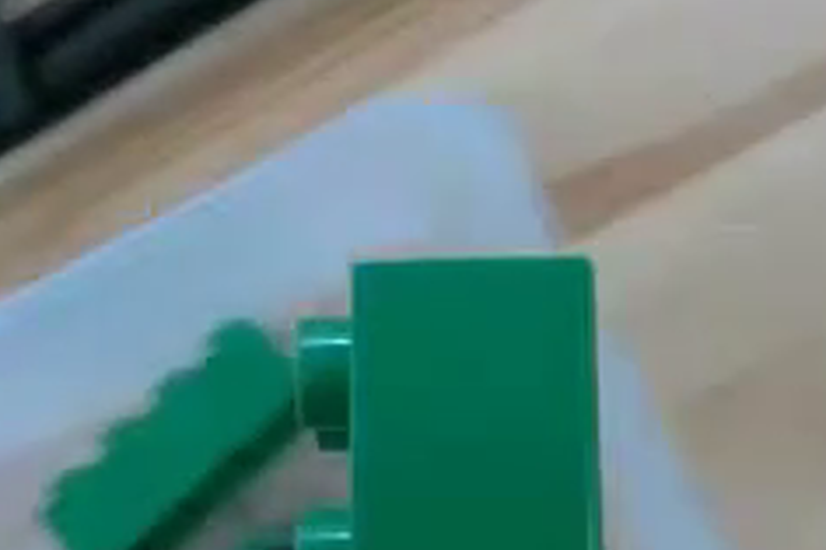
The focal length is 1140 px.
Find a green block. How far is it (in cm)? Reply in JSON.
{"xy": [190, 450], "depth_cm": 24.2}
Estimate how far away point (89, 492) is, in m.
0.244
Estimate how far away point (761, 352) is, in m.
0.253
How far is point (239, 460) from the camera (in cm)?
24.6
